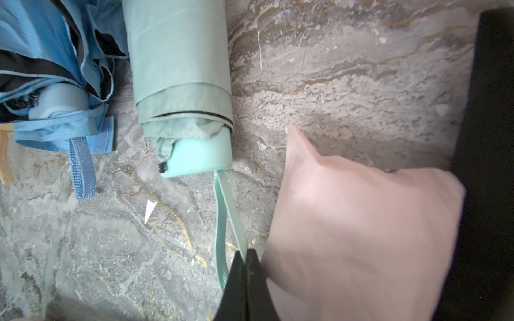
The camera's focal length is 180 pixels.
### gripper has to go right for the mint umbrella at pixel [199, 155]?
No

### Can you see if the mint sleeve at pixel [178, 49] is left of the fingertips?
Yes

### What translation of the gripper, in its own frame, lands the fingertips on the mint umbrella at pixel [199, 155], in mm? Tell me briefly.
Go 26 mm left, 48 mm up and 21 mm forward.

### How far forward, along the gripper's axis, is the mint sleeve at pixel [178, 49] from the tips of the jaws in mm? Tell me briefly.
Approx. 52 mm.

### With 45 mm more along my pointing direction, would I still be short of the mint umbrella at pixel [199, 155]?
No

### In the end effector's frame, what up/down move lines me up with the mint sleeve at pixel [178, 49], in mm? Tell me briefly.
The gripper should go 94 mm up.

